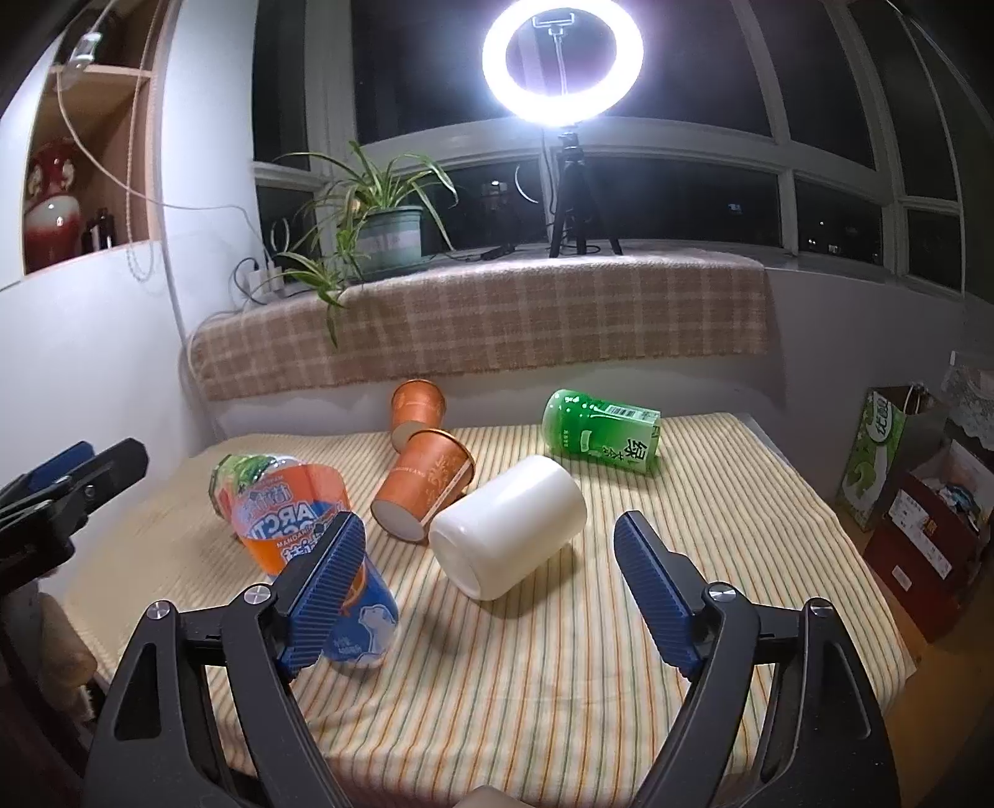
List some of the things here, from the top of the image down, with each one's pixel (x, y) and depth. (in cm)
1. black tripod: [577, 203]; 49.2 cm
2. potted spider plant: [376, 212]; 52.4 cm
3. plaid cloth: [517, 314]; 46.2 cm
4. orange paper cup: [417, 404]; 43.8 cm
5. green plastic package: [575, 423]; 37.3 cm
6. orange paper cup: [433, 468]; 31.7 cm
7. blue orange detergent pouch: [279, 517]; 16.6 cm
8. plaid cloth: [555, 691]; 17.6 cm

